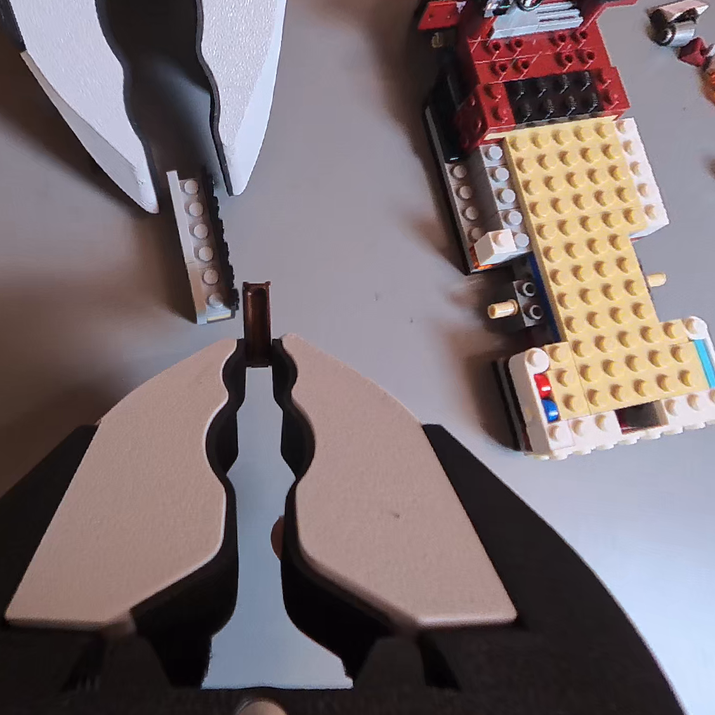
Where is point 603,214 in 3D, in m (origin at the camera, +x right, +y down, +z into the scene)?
(0.078, -0.048, 0.194)

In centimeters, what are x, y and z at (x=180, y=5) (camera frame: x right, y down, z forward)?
(-7.0, -13.4, 18.9)

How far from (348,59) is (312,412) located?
0.163 meters

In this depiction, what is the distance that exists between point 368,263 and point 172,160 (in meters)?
0.080

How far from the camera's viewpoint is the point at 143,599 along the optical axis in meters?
0.060

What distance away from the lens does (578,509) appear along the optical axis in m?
0.191

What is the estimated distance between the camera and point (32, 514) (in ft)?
0.223

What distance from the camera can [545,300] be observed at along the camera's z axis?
0.187 meters

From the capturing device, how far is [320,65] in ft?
0.655

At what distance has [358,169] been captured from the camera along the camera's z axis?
0.640ft

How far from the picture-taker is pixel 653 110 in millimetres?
233

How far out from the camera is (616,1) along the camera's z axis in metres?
0.204

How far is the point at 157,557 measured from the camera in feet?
0.215

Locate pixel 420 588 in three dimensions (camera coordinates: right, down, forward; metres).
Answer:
(0.007, 0.030, 0.069)
